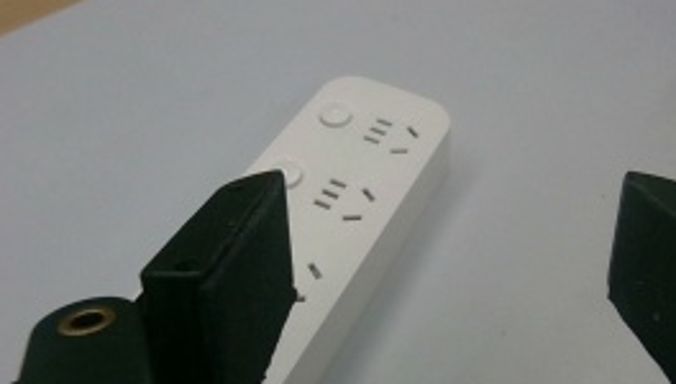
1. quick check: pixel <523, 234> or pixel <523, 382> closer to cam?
pixel <523, 382>
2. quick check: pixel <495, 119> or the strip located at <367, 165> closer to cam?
strip located at <367, 165>
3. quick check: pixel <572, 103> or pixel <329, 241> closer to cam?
pixel <329, 241>
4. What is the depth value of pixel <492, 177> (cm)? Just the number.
27.3
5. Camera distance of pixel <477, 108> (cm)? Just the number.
30.8
